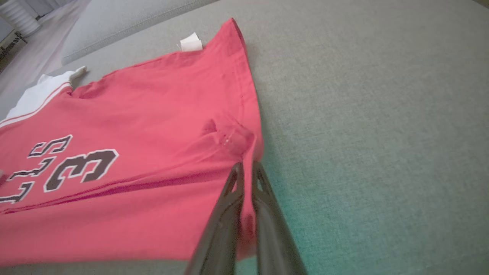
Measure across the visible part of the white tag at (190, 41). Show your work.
Real size ≈ 2.9 cm
Opposite edges: (180, 44), (201, 40)
Size in the image = √((201 − 180)² + (44 − 40)²) = 21 px
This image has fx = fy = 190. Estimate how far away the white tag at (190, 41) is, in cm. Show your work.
Distance = focal length × real size ÷ size in the image = 190 × 2.9 ÷ 21 = 26.2 cm
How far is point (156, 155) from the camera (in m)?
0.163
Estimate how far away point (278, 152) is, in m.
0.160
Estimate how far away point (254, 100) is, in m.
0.165
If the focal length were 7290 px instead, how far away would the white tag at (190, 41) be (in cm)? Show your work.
Distance = focal length × real size ÷ size in the image = 7290 × 2.9 ÷ 21 = 1006.7 cm
